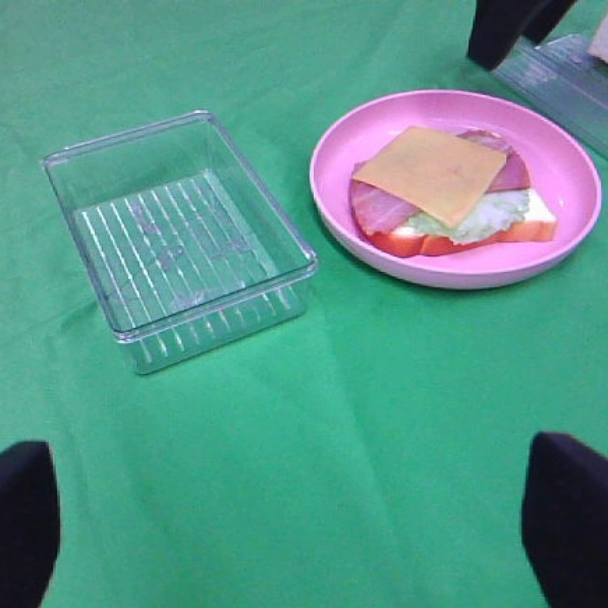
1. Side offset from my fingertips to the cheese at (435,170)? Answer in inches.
Roughly 4.5 in to the right for the cheese at (435,170).
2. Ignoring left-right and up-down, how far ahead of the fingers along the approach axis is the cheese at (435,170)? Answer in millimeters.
408 mm from the fingertips.
